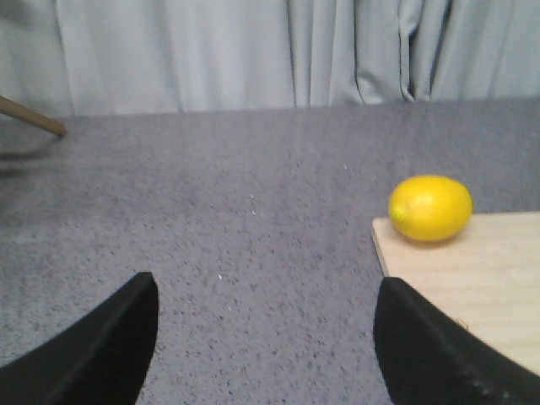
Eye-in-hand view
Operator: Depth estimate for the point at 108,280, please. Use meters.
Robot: About 0.424 m.
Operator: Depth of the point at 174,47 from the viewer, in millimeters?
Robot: About 683 mm.
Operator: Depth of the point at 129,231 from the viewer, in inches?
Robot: About 18.9 in.
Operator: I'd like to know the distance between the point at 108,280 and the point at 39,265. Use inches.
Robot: About 3.3 in.
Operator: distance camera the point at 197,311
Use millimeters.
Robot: About 389 mm.
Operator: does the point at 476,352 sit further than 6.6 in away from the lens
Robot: No.
